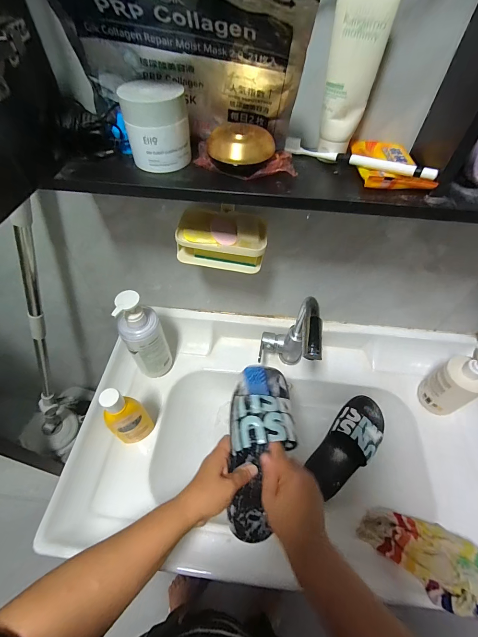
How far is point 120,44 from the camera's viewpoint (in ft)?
1.03

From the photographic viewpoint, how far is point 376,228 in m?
0.51

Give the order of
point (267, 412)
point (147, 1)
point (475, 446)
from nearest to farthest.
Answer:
point (147, 1)
point (267, 412)
point (475, 446)

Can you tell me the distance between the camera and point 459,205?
321 mm

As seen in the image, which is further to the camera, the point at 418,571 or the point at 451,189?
the point at 418,571

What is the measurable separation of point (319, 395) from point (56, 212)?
26.81 inches

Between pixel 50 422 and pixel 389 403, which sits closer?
pixel 389 403

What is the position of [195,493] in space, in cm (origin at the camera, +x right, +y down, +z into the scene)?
(-5.6, 22.4, 37.8)

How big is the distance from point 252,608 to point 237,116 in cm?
133.6

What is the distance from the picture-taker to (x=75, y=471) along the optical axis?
545 mm

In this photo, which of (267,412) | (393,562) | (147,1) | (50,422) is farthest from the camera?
(50,422)

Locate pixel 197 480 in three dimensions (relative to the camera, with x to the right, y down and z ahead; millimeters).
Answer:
(-55, 216, 395)

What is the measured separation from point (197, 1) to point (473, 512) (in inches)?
32.00

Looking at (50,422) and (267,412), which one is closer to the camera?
(267,412)

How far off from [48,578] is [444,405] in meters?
0.68

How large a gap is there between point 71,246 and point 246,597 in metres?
1.20

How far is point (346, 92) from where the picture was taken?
324 mm

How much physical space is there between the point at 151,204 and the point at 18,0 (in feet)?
0.90

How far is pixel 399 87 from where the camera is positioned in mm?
343

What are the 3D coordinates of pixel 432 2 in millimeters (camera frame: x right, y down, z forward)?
(187, -305, 286)

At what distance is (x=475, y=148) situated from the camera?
0.986ft

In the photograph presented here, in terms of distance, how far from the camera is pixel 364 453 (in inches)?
23.76

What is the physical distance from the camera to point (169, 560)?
47.1 cm
